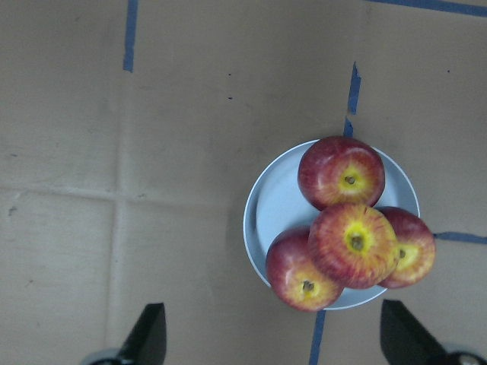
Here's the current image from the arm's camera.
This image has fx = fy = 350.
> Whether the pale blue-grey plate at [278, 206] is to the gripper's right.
Yes
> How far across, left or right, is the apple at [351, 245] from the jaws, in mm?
Right: 70 millimeters
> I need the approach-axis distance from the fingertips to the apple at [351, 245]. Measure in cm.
Roughly 11.6 centimeters
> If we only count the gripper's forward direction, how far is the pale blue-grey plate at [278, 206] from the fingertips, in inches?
Roughly 8.6 inches
